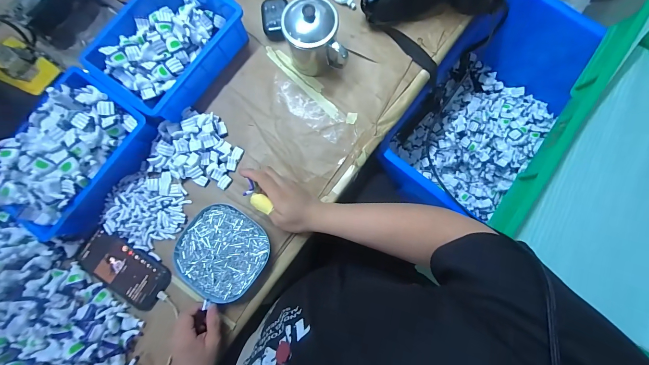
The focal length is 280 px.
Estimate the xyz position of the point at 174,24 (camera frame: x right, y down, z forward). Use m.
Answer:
(-0.265, -0.279, 0.489)

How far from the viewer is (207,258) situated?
0.471 metres

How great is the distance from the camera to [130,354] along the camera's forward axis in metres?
0.476

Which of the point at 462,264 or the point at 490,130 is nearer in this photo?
the point at 462,264

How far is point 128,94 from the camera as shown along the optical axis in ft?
1.583

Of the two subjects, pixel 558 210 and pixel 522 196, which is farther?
pixel 558 210

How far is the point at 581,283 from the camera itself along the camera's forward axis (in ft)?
1.611

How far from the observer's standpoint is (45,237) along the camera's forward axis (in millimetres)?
458

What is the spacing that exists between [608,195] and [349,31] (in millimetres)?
576

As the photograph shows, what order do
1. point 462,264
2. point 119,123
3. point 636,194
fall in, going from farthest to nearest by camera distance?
point 636,194 > point 119,123 > point 462,264

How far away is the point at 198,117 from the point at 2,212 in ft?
1.256

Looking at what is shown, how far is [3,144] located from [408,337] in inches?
25.55

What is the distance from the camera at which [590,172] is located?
52.2 cm

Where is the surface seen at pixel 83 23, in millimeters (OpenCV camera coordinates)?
(-461, -305, 530)

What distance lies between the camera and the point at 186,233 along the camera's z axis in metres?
0.468

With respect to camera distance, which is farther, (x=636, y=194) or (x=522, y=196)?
(x=636, y=194)

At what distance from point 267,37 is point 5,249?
22.68 inches

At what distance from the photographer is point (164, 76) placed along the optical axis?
493 millimetres

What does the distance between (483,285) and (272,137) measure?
1.284 ft

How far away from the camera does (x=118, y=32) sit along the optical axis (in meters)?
0.500

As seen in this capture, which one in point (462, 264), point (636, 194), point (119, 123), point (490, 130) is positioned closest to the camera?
point (462, 264)

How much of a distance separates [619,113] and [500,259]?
0.496m

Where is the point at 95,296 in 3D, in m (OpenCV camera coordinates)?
(-0.396, 0.197, 0.478)
